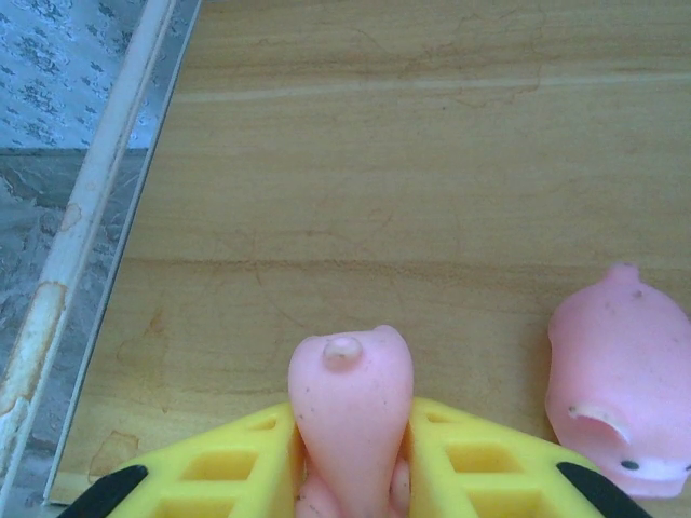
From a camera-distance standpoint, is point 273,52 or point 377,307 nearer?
point 377,307

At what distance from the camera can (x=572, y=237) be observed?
12.4 cm

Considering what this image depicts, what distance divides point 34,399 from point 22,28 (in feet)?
1.63

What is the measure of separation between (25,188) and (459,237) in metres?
0.70

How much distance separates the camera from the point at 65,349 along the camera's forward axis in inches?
4.41

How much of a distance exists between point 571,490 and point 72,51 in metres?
0.57

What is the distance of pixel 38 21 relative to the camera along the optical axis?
418mm

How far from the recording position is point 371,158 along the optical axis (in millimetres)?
144

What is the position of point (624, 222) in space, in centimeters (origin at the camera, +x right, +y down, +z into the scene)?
(8.2, -1.1, 12.4)

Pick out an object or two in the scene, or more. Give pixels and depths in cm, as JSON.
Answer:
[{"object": "grained wooden shelf", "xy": [378, 162], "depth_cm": 14.3}, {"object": "pink pig toy", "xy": [351, 416], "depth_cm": 7.8}, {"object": "smooth pink pig", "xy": [351, 394], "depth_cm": 7.8}]

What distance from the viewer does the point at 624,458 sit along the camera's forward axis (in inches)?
3.27

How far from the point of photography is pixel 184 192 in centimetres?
14.9

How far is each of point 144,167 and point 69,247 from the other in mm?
43

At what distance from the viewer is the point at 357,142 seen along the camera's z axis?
14.7 cm

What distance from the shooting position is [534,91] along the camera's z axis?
14.6 cm

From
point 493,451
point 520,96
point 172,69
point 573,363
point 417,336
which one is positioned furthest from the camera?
point 172,69

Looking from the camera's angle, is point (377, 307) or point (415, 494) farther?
point (377, 307)

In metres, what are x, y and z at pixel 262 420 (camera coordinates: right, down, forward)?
(-0.016, 0.031, 0.081)
